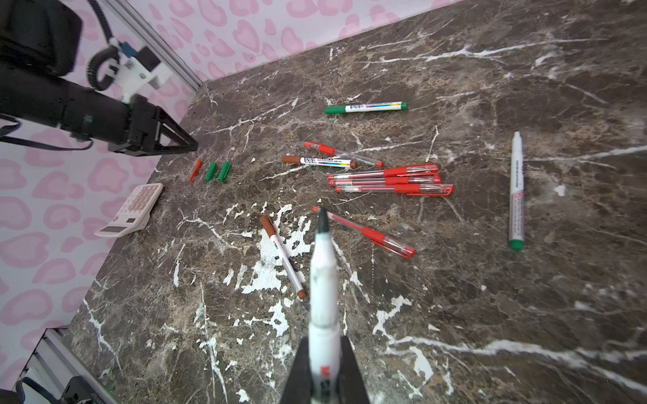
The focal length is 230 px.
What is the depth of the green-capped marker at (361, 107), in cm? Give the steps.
True size ≈ 14.0 cm
Opposite edges: (324, 110), (407, 105)
Size in pixels = sqrt((407 - 324)^2 + (110 - 105)^2) = 83 px
Depth = focal length * true size / size in pixels = 230 * 14.0 / 83 = 38.8 cm
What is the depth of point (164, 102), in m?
0.715
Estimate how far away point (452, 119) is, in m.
0.304
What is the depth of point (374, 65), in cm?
41.6
